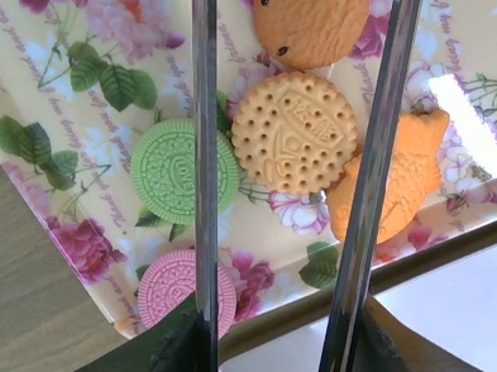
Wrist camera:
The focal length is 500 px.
axial distance tip to the tray at (67, 84) = 90 mm.
left or right the tray at (67, 84) = Left.
